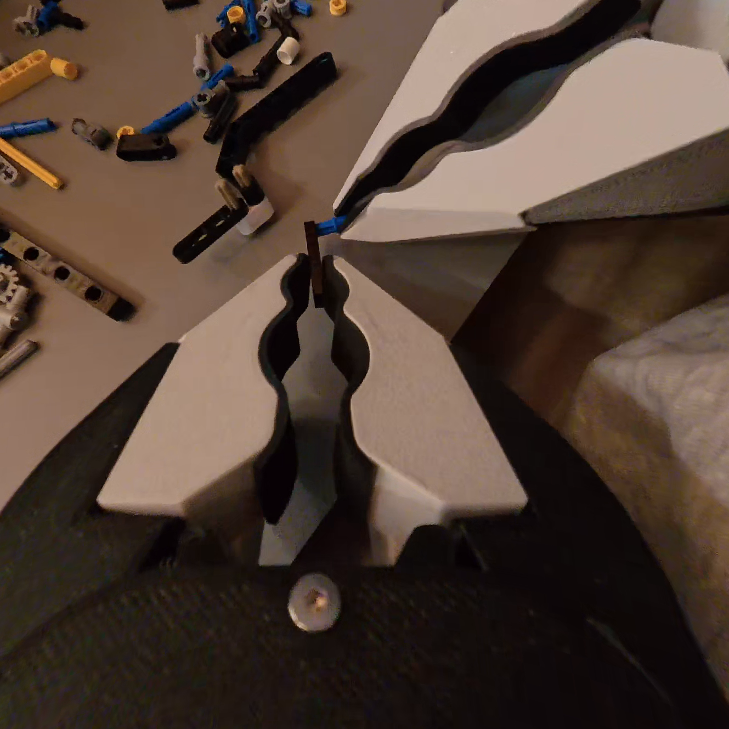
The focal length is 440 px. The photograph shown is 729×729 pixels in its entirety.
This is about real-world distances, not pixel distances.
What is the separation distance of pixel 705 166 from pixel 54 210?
0.677 feet

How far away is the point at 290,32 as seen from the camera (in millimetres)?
172

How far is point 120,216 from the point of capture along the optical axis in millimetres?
161

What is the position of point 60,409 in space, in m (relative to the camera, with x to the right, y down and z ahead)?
(-0.107, 0.014, 0.148)

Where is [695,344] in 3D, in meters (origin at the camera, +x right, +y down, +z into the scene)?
(0.084, -0.007, 0.124)

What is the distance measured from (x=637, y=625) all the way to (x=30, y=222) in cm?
21.4

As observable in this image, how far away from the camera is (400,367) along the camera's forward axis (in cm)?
9.1

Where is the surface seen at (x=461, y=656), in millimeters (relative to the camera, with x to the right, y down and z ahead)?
(9, 29, 52)

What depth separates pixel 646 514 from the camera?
4.38 inches

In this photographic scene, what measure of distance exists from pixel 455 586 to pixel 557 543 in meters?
0.02

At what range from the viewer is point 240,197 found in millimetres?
147

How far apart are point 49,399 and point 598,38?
0.19m

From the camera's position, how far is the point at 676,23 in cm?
9.3

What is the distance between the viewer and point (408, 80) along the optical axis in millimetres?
115

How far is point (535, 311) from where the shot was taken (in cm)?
16.0

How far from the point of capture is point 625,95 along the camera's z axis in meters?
0.09
